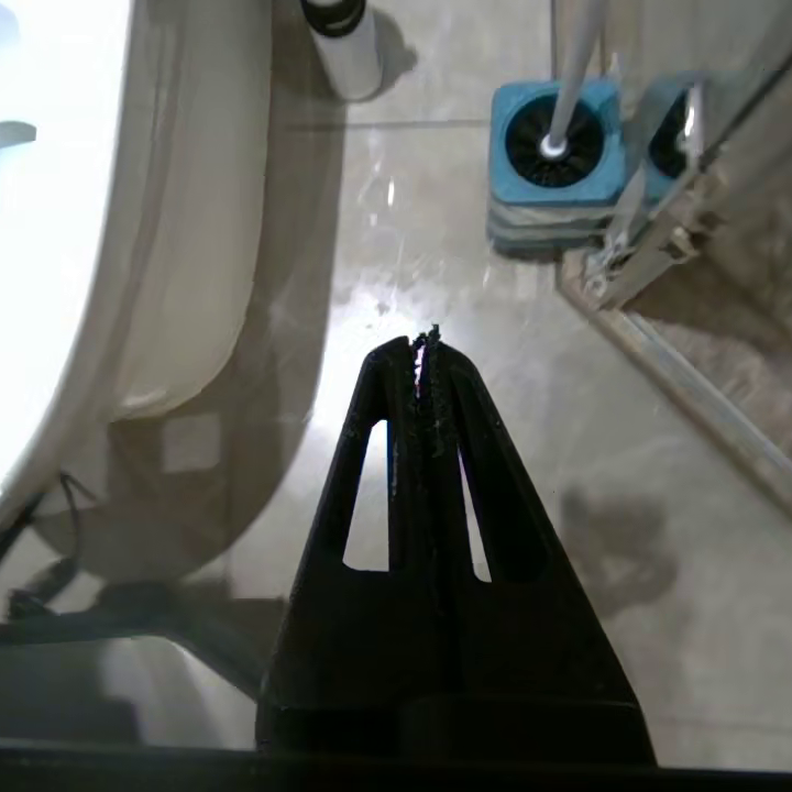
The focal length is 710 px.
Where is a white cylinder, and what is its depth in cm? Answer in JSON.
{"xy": [349, 50], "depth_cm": 67.4}
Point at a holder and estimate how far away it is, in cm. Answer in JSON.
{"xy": [558, 180], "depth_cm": 57.1}
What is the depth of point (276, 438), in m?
0.758
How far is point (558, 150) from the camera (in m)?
0.570
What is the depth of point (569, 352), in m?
0.718
